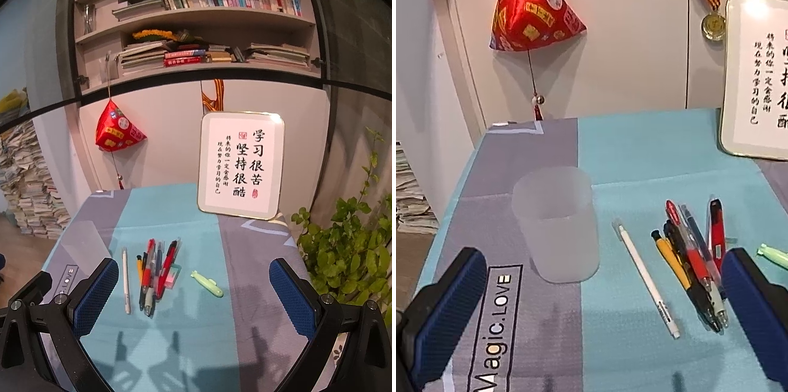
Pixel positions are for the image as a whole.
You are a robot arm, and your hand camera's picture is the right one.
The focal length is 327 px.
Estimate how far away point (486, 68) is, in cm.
72.6
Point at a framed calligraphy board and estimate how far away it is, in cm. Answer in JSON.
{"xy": [784, 84], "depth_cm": 41.4}
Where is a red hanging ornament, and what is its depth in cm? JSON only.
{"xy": [532, 9], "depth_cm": 52.7}
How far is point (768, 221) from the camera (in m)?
0.351
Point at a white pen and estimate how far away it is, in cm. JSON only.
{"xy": [647, 279], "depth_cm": 30.4}
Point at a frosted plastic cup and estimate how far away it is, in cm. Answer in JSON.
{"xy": [557, 222], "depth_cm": 25.2}
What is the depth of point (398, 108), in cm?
71.1
